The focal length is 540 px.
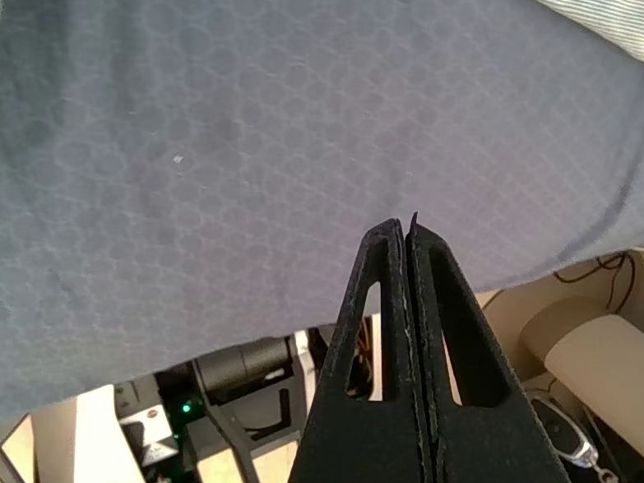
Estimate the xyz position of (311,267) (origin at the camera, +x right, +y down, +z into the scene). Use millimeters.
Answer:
(-3, 9, 184)

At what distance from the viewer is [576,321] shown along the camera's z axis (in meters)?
1.272

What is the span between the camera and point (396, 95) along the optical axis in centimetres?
15.5

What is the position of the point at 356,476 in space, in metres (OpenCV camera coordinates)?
(0.005, 0.031, 0.071)

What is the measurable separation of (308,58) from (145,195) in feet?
0.177

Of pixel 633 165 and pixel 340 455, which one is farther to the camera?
pixel 633 165

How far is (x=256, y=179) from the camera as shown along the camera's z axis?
0.153 m

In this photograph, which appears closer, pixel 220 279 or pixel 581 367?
pixel 220 279

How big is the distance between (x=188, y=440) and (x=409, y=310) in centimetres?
74.1

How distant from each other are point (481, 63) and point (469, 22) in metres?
0.014

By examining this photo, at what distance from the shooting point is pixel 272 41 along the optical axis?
0.132 meters

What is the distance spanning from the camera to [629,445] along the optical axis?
1.108 meters

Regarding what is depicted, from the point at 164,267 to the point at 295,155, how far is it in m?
0.050

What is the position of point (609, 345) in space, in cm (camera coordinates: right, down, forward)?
(66.6, 24.0, 119.5)

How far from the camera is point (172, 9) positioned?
119 millimetres

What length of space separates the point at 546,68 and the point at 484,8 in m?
0.035

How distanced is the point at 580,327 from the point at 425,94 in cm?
127.0

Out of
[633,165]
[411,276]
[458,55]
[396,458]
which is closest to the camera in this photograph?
[396,458]

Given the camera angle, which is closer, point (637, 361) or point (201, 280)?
point (201, 280)

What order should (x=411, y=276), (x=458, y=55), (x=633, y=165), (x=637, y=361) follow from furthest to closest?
(x=637, y=361), (x=633, y=165), (x=458, y=55), (x=411, y=276)

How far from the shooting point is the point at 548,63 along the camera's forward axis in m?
0.170

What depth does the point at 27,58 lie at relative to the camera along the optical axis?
11.0 centimetres

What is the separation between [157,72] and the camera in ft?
0.407
